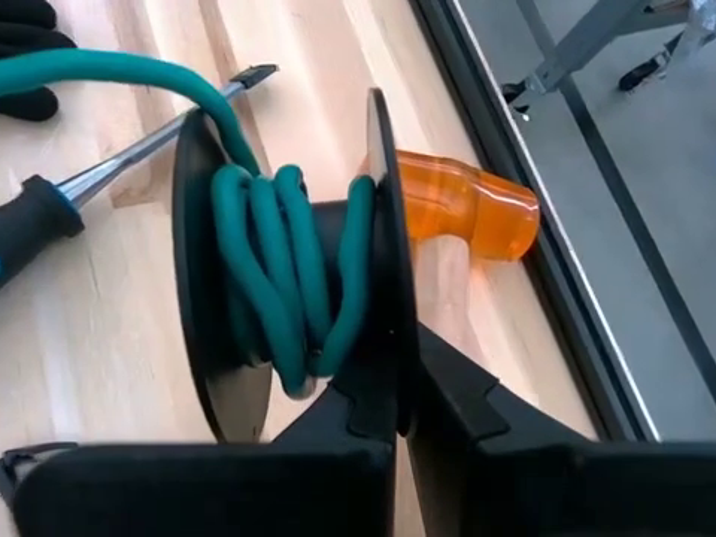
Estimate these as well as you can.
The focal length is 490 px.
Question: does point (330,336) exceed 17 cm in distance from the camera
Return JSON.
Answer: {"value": false}

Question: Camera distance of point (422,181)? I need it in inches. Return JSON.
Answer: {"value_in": 10.1}

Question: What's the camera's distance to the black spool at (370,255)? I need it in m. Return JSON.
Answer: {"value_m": 0.099}

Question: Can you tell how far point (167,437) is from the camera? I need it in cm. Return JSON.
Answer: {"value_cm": 22.2}

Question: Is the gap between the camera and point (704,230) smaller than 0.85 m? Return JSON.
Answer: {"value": false}

